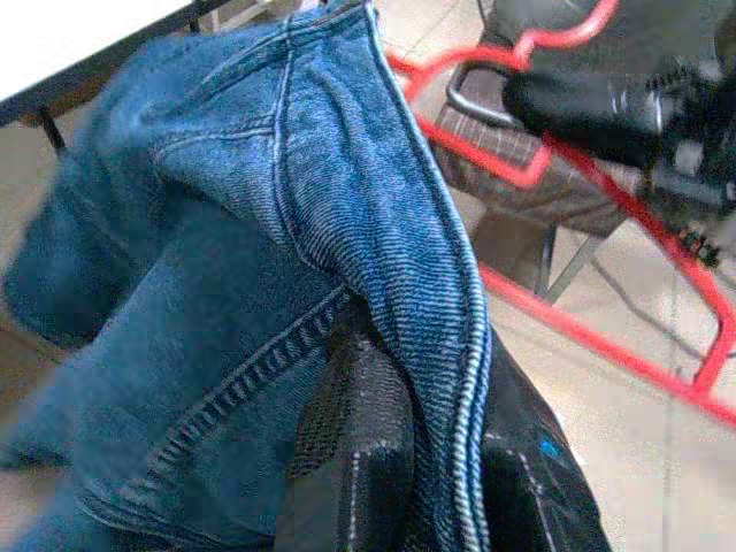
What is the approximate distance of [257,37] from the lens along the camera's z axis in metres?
0.135

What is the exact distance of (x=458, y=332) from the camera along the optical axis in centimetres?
6.7

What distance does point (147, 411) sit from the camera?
0.143 meters

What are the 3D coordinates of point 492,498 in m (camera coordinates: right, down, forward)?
(0.016, 0.029, 0.060)

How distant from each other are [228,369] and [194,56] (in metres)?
0.097

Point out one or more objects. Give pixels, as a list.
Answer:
- hanger (599, 345)

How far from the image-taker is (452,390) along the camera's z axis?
6.4 cm

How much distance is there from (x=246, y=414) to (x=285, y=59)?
0.098 metres

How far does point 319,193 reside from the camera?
94 mm

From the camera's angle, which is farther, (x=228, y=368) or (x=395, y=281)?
(x=228, y=368)

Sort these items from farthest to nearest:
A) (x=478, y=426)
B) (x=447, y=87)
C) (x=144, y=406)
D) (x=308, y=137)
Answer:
(x=447, y=87)
(x=144, y=406)
(x=308, y=137)
(x=478, y=426)

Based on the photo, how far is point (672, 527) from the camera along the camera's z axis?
0.876 m

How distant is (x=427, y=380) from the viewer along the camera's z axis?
6.6cm

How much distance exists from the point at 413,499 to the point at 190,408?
0.093 m

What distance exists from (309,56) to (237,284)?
64mm

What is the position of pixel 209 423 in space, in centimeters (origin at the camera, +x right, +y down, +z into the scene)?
(-4.6, 4.2, 13.2)

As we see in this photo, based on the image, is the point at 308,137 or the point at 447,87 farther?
the point at 447,87

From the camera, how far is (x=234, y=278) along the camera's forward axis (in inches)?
4.87
